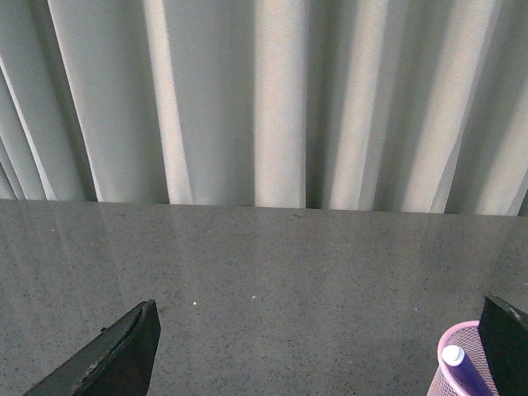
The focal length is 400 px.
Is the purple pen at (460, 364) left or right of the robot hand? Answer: Going by the photo, right.
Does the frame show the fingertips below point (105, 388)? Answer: No.
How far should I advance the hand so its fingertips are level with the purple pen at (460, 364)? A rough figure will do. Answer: I'd say 11 cm.
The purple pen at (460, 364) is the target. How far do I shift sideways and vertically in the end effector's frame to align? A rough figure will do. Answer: Move 11 cm right and 14 cm down.
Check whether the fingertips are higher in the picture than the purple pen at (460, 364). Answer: Yes.
